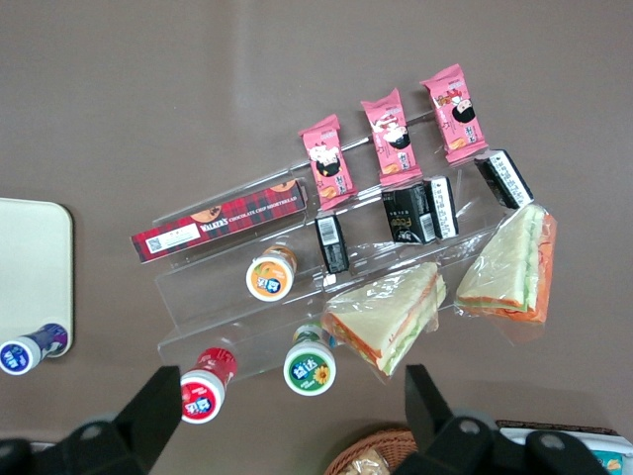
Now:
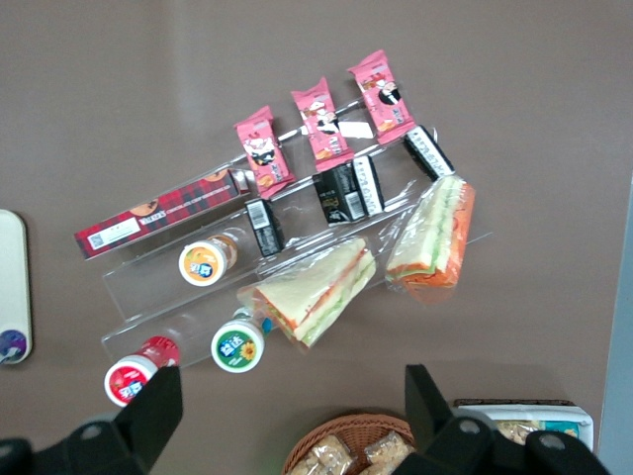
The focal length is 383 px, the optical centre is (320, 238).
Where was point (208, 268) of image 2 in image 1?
[276, 284]
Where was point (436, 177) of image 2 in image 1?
[515, 204]
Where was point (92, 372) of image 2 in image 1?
[131, 371]
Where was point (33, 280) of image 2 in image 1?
[77, 275]
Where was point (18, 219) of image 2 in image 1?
[65, 212]
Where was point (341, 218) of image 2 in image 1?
[412, 239]
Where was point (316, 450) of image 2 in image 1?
[356, 464]
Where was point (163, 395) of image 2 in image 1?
on the gripper
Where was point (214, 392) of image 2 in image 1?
[253, 398]
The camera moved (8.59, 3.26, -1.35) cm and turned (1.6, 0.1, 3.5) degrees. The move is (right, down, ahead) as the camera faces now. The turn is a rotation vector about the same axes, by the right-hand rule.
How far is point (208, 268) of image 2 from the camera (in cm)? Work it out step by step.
Same point in image 1: (276, 284)
Lens distortion: small
Corrected for the turn = (276, 284) rotated by (-1.6, -0.1, -3.5) degrees = (278, 298)
Shift in x = 278 - 208 = 70 px
Pixels from centre = 278 - 320 = -42 px
Depth = (focal length · move right - pixels from centre · move ahead) / shift = (383 · 8.59 - (-42) · (-1.35)) / 70 = (3289.97 - 56.7) / 70 = 3233.27 / 70 = 46.2 cm
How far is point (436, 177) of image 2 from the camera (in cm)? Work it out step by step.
Same point in image 1: (515, 204)
Lens distortion: small
Corrected for the turn = (515, 204) rotated by (-1.6, -0.1, -3.5) degrees = (512, 203)
Shift in x = 512 - 436 = 76 px
Pixels from centre = 512 - 320 = 192 px
Depth = (focal length · move right - pixels from centre · move ahead) / shift = (383 · 8.59 - 192 · (-1.35)) / 76 = (3289.97 - (-259.2)) / 76 = 3549.17 / 76 = 46.7 cm
